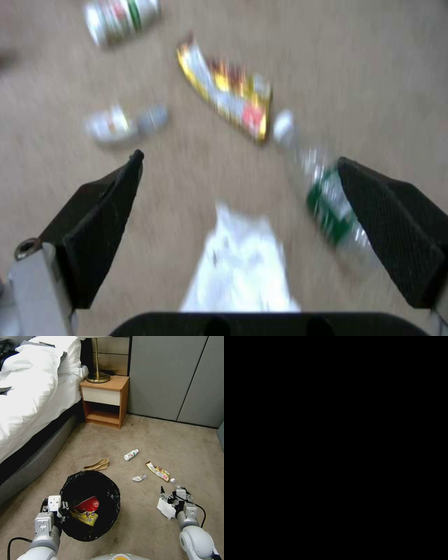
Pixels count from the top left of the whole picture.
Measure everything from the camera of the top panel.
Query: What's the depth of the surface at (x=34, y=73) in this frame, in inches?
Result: Close to 15.0 in.
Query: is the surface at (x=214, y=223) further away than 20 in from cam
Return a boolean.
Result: False
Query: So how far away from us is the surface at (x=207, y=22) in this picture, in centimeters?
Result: 46.9 cm, roughly.
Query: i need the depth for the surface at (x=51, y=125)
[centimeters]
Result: The camera is 33.8 cm from the surface at (x=51, y=125).
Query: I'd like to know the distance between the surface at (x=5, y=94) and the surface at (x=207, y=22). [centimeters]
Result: The distance is about 36.1 cm.
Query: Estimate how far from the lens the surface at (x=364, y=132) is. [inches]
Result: Estimated at 14.5 in.
